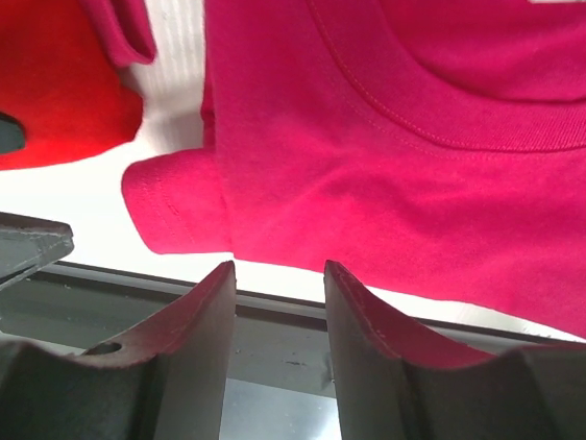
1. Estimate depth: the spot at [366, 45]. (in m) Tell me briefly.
Looks like 0.126 m.
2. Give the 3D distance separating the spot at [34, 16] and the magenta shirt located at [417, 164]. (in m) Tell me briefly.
Roughly 0.154 m in a straight line.
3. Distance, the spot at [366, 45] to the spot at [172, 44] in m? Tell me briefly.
Best guess: 0.089 m.
